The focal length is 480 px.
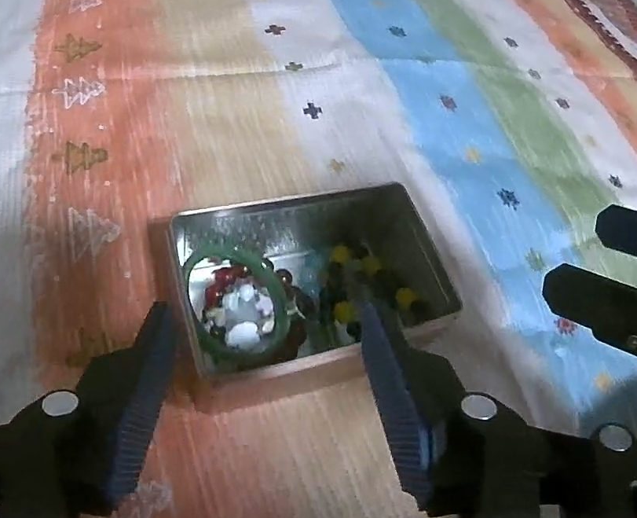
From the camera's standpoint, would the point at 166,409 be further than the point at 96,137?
No

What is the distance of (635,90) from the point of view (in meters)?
0.603

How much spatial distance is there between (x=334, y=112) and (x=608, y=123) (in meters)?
0.382

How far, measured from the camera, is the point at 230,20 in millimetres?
422

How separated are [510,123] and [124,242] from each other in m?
0.384

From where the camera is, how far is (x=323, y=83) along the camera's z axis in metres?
0.407

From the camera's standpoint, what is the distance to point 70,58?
0.346 m

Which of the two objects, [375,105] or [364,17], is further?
[364,17]

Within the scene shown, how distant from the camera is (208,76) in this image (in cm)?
37.8

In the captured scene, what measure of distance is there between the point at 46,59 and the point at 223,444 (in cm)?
33.7

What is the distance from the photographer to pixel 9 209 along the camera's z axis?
0.268m

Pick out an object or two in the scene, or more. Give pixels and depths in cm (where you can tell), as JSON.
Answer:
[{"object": "green bangle", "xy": [197, 263]}, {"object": "metal tin", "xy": [418, 229], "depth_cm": 27.7}, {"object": "striped cloth", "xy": [182, 55], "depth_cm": 38.3}]

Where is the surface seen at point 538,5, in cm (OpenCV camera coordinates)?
(37.1, -39.4, 64.8)

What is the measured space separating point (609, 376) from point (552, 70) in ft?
1.331

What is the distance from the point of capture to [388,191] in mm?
284

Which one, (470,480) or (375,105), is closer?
(470,480)

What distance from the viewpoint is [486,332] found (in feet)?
1.045

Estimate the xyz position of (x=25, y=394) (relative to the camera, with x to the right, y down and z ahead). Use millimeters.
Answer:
(-154, 78, 219)
